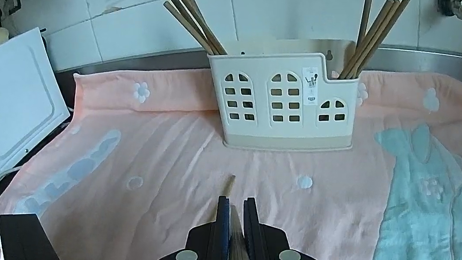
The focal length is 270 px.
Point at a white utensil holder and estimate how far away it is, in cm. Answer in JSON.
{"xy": [281, 101], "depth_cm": 34.1}
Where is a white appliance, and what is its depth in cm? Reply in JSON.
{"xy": [0, 103], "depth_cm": 39.6}
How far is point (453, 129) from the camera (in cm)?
34.4
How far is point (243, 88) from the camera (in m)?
0.346
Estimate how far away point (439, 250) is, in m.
0.198
